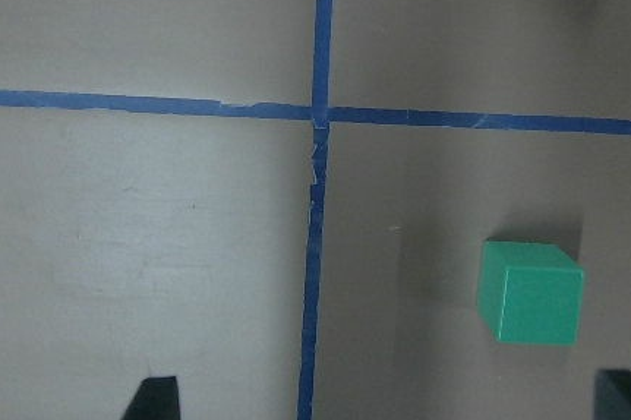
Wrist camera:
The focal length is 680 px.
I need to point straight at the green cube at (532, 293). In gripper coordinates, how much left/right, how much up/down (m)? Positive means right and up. (0.108, -0.060)
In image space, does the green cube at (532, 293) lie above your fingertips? yes
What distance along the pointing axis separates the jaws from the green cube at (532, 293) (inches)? 9.6
